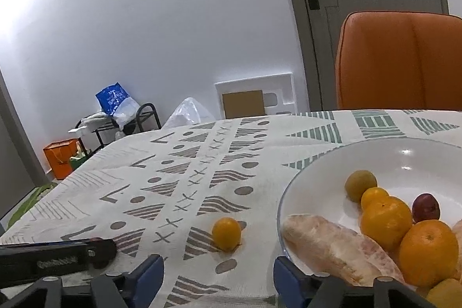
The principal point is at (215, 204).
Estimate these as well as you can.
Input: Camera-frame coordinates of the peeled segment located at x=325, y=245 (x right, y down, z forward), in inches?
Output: (2.5, 1.3, 6.5)
